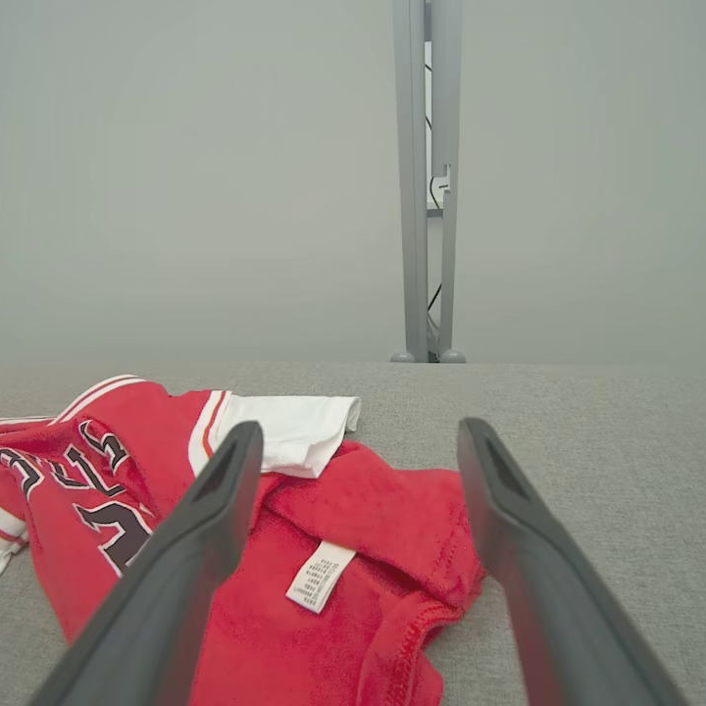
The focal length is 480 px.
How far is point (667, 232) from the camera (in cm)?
59.5
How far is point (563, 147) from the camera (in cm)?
57.1
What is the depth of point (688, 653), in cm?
18.4
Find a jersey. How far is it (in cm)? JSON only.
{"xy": [374, 501], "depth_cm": 22.5}
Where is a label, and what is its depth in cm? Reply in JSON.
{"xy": [319, 575], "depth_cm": 20.9}
